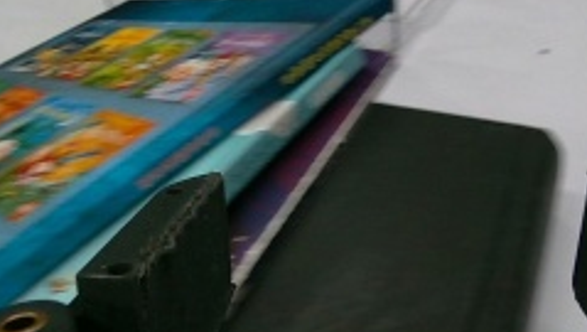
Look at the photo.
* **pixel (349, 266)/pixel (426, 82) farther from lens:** pixel (426, 82)
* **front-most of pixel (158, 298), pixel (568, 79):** pixel (158, 298)
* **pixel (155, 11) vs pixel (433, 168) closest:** pixel (433, 168)
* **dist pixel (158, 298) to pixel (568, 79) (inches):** 10.8
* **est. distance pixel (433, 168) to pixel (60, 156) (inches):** 5.0
